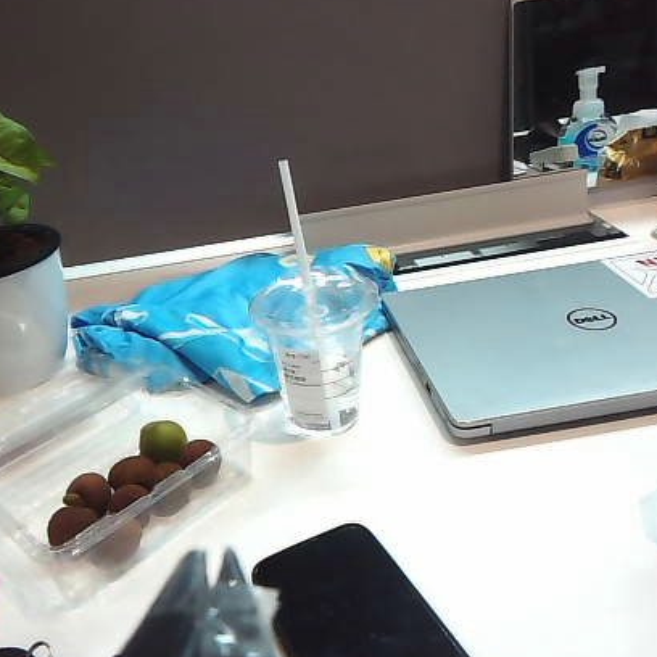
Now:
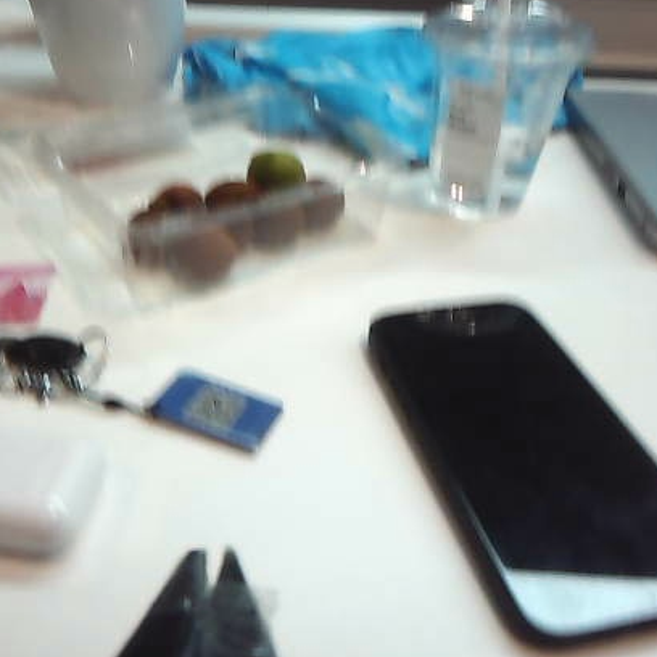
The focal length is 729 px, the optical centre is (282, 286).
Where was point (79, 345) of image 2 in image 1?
[29, 652]
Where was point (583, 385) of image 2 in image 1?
[409, 587]
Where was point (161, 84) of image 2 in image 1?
[56, 360]
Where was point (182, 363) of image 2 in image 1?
[115, 648]
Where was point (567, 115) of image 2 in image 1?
[384, 318]
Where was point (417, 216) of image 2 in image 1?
[280, 446]
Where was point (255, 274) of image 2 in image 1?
[160, 539]
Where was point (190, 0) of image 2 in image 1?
[68, 259]
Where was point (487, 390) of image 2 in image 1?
[342, 611]
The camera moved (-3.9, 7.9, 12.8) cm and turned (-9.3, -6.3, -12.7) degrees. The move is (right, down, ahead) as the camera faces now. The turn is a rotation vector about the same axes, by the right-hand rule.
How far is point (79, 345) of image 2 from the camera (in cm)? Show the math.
Same point in image 1: (29, 652)
Lens distortion: small
With the camera's turn undone = (29, 652) rotated by (9.3, 6.3, 12.7) degrees = (73, 456)
Disparity in y = 456 - 345 = 111 px
Pixels from centre = 456 - 286 = 170 px
Depth = (focal length · move down - pixels from centre · move ahead) / disparity = (729 · 7.9 - 170 · 12.8) / 111 = (5759.1 - 2176) / 111 = 3583.1 / 111 = 32.3 cm
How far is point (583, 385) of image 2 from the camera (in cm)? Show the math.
Same point in image 1: (409, 587)
Lens distortion: small
With the camera's turn undone = (409, 587) rotated by (9.3, 6.3, 12.7) degrees = (429, 489)
Disparity in x = 429 - 583 = -154 px
Pixels from centre = 429 - 282 = 147 px
Depth = (focal length · move right - pixels from centre · move ahead) / disparity = (729 · (-3.9) - 147 · 12.8) / (-154) = (-2843.1 - 1881.6) / (-154) = -4724.7 / (-154) = 30.7 cm
